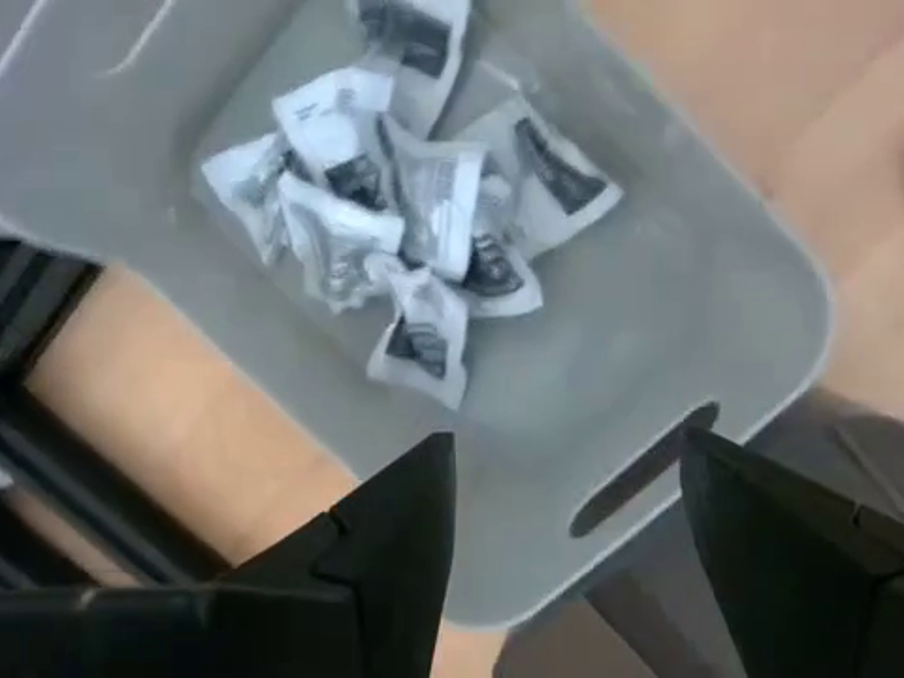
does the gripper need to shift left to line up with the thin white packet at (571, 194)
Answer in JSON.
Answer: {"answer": false}
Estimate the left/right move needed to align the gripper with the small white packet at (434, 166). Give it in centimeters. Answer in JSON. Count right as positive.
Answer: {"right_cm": -3.4}
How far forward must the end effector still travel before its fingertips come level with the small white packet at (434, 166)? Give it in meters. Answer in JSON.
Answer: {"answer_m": 0.104}
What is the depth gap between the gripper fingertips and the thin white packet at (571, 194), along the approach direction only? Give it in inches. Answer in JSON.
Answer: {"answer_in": 4.6}
